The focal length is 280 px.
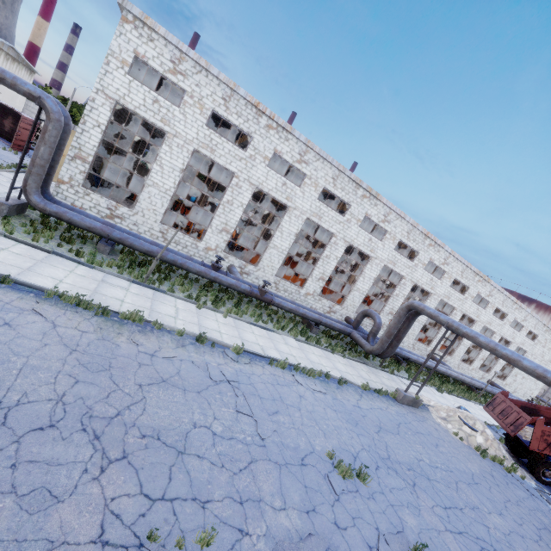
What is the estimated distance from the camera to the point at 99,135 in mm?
15281

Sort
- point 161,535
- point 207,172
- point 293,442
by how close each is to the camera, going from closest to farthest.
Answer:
1. point 161,535
2. point 293,442
3. point 207,172

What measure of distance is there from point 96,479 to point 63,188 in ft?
53.9

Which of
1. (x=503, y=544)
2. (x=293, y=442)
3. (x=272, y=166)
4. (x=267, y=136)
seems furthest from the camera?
(x=272, y=166)

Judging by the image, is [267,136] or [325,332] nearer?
[267,136]

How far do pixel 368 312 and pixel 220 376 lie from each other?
1469 centimetres

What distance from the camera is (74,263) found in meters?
11.0

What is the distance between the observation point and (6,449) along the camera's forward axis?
4.36 m

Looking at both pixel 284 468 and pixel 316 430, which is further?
pixel 316 430

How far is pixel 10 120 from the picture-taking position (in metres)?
25.7

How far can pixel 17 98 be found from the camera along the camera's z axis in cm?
3916

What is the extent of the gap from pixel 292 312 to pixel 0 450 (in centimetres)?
1459

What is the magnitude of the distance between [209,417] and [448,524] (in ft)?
25.1

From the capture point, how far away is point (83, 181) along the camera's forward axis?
15.9 m

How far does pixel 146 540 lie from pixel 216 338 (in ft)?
23.7

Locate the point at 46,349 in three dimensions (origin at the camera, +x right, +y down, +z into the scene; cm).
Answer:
(-539, 176, 650)

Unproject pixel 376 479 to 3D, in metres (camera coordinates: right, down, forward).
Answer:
(3.02, 6.11, 8.23)

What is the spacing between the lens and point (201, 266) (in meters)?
15.2

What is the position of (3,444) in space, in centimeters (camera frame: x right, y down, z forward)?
(-434, 270, 440)

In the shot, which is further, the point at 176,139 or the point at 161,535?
the point at 176,139

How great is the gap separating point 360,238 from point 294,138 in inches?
374

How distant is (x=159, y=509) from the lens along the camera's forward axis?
467cm

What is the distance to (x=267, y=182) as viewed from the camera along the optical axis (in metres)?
19.0
